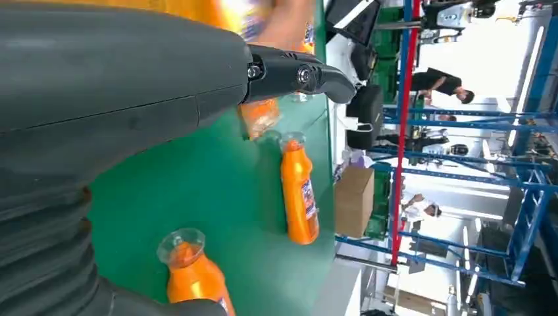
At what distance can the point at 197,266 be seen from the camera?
37.9 centimetres

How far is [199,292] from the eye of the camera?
0.376 metres

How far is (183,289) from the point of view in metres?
0.374

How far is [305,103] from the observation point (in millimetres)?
752

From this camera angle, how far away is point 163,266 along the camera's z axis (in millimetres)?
396

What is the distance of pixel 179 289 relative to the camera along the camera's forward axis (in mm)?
375

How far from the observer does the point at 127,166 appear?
33.3 cm

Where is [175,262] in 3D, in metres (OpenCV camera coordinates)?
(-0.142, 0.135, 0.369)

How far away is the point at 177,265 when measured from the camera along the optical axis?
369 mm

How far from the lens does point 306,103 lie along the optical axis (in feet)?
2.486
